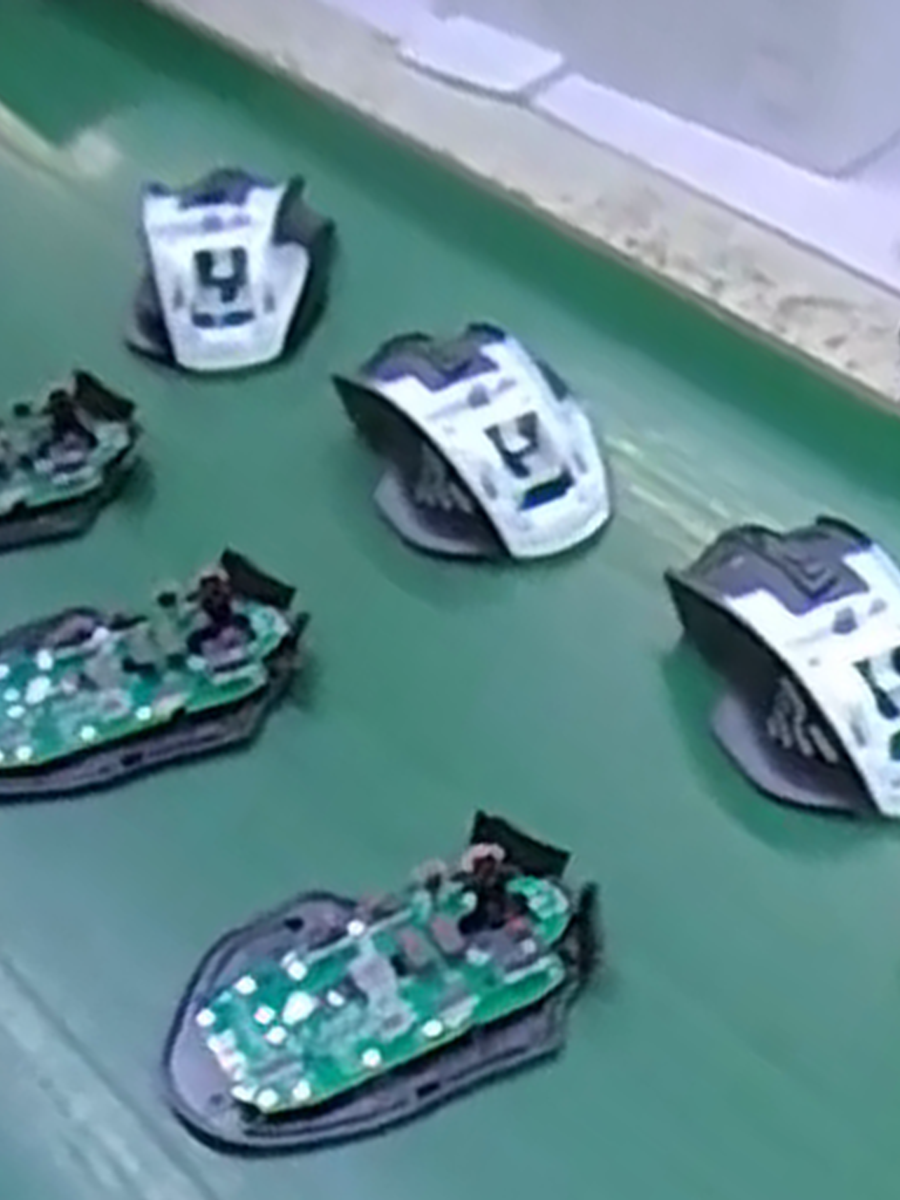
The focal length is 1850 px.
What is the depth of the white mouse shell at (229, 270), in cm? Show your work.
Endpoints: (143, 270), (329, 270)
True size ~ 7.0 cm
Size in the image = 329 - 143 = 186 px
Distance = focal length * true size / size in the image = 1850 * 7.0 / 186 = 69.6 cm
